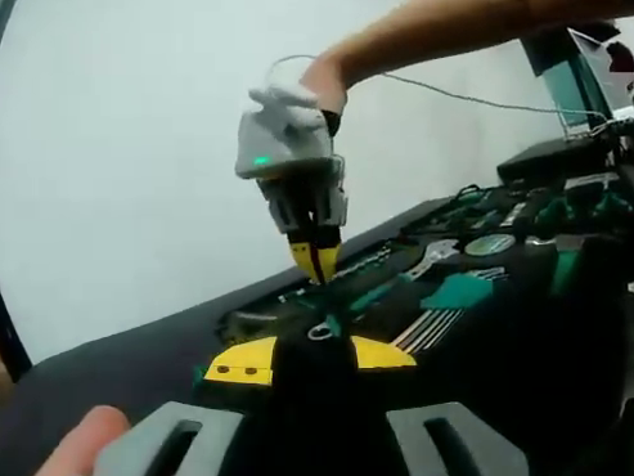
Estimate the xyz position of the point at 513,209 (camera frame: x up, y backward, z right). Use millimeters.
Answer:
(35, -313, 279)

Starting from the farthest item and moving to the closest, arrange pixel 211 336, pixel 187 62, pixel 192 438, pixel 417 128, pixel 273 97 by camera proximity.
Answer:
pixel 417 128
pixel 187 62
pixel 211 336
pixel 273 97
pixel 192 438

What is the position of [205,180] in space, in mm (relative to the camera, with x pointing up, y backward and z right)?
(113, -509, -225)

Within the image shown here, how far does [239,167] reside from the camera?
0.202 metres

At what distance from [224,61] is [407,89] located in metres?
0.626

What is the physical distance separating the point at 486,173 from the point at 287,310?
1201 mm

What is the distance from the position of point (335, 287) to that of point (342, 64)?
0.770ft

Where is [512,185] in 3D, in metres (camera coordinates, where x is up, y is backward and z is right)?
(0.098, -0.446, 0.400)

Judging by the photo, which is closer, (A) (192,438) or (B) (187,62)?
(A) (192,438)

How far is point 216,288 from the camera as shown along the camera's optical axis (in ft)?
1.707

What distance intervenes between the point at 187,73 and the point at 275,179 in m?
0.454

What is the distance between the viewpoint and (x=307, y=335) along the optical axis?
0.654 ft

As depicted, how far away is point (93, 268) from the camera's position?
0.391 metres

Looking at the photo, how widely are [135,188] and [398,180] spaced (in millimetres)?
690

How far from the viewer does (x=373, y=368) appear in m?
0.083

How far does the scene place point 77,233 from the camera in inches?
14.75

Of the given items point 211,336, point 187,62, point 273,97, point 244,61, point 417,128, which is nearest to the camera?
point 273,97

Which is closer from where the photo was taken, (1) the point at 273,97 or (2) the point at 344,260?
(1) the point at 273,97

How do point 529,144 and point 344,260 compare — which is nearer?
point 344,260

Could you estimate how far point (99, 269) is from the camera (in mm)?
398

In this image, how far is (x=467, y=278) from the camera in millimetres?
192

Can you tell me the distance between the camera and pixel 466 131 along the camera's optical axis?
99.2cm

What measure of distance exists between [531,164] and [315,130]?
1.324 meters
